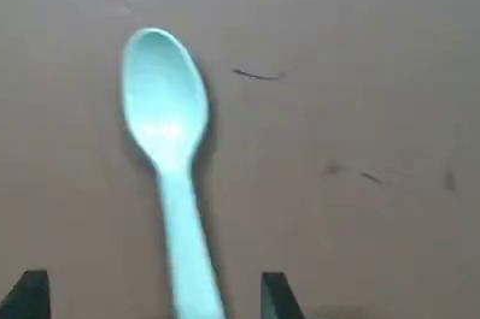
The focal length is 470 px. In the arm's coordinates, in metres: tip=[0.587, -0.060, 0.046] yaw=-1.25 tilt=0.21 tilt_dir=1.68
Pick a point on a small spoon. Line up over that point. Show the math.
Small spoon: pixel (170, 143)
Where the gripper would land: (179, 251)
Offset right in the image ~ -0.004 m
Offset up in the image ~ 0.043 m
Image right, in the arm's axes = (cos(yaw), sin(yaw)) = (cos(-1.25), sin(-1.25)) = (0.315, -0.949)
Image up, in the arm's axes = (-sin(yaw), cos(yaw)) = (0.949, 0.315)
Move = offset right * image right + offset up * image up = -0.004 * (0.315, -0.949) + 0.043 * (0.949, 0.315) = (0.040, 0.017) m
Goal = tip + move = (0.587, -0.060) + (0.040, 0.017) = (0.627, -0.043) m
Distance to move = sqrt(0.040**2 + 0.017**2) = 0.043 m
Lined up before the move (within 0.02 m)? 0.043 >= 0.02, so no
